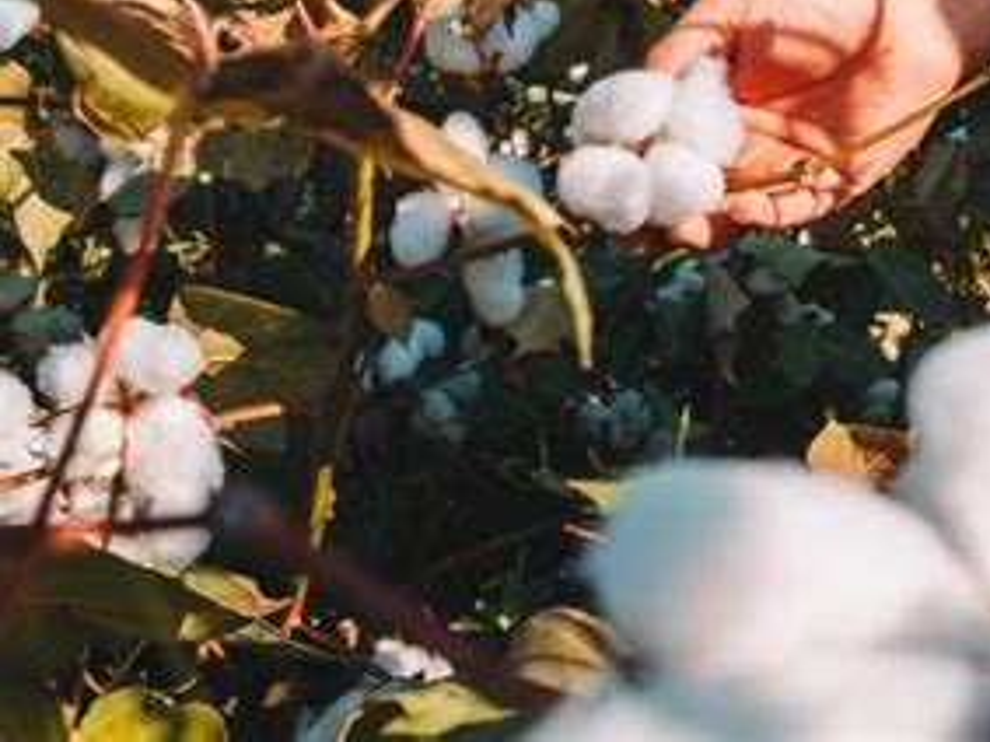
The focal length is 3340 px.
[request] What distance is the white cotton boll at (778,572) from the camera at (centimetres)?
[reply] 46.8 centimetres.
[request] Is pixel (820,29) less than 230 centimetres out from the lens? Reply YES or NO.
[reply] YES.
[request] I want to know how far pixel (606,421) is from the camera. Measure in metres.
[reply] 1.098 metres.
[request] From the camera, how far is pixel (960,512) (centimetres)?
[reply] 49.8 centimetres.
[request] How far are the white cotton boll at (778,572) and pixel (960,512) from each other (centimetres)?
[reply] 4.1 centimetres.
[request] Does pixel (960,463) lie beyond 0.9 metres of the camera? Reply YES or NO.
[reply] NO.
